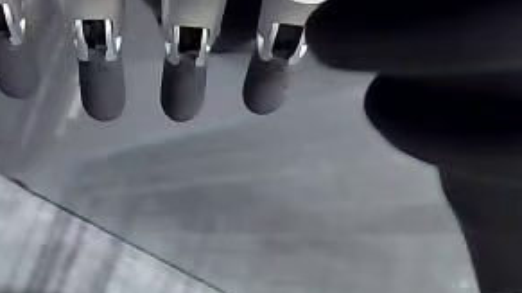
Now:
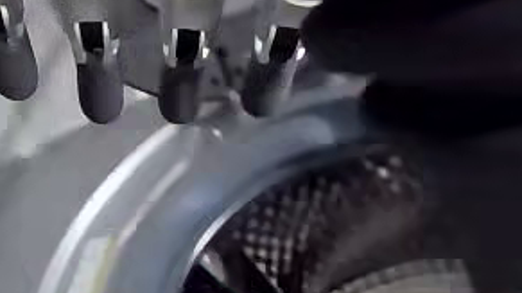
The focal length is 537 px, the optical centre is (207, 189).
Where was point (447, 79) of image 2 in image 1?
on the gripper
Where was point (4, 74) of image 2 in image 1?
on the gripper
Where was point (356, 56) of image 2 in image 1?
on the gripper
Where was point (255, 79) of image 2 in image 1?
on the gripper
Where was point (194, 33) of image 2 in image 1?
on the gripper
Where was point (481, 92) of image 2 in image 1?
on the gripper
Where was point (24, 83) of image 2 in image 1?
on the gripper
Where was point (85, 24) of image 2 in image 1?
on the gripper
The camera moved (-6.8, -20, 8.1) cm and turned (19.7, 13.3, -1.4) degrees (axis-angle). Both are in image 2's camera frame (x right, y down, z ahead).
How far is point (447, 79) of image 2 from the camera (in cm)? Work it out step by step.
Match in image 1: it moves with the camera, so can't triangulate
Depth by eye ≈ 6.2 cm
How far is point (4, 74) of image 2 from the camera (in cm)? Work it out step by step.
Match in image 1: it moves with the camera, so can't triangulate
Depth by eye ≈ 15.9 cm
